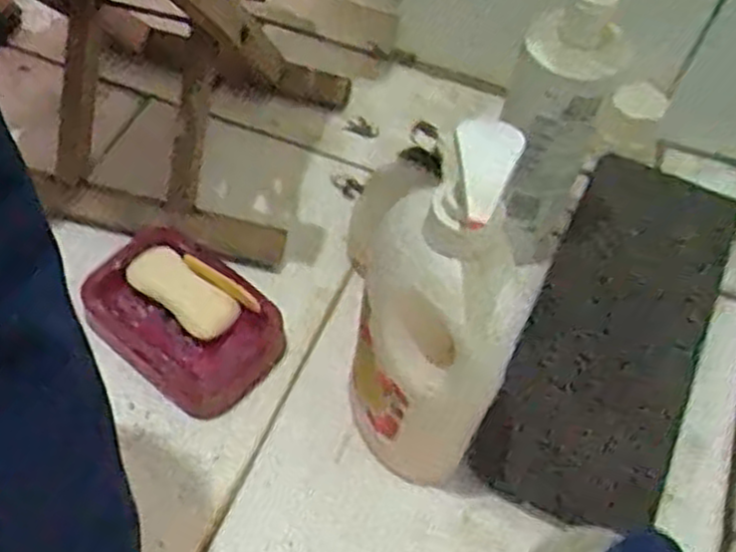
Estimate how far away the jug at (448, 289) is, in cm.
44.1
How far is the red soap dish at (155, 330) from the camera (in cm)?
58.3
